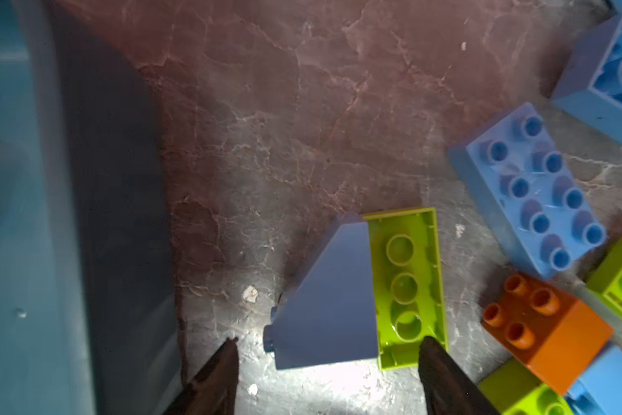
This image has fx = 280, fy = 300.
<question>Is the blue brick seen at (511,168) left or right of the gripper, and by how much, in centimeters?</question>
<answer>Should be 7.6 cm to the right.</answer>
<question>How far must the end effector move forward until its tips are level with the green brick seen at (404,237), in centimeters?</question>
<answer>About 3.8 cm along the axis.</answer>
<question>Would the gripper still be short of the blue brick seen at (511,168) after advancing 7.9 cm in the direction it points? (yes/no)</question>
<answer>No.</answer>
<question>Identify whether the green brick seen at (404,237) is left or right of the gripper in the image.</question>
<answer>Right!</answer>
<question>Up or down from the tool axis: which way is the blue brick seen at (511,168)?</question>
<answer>In the gripper frame, the vertical direction toward the blue brick seen at (511,168) is up.</answer>
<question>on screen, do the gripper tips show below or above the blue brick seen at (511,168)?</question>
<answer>In the picture, the gripper tips are below the blue brick seen at (511,168).</answer>
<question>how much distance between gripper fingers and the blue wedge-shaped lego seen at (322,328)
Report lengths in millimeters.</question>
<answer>Around 9 mm to the blue wedge-shaped lego seen at (322,328).</answer>
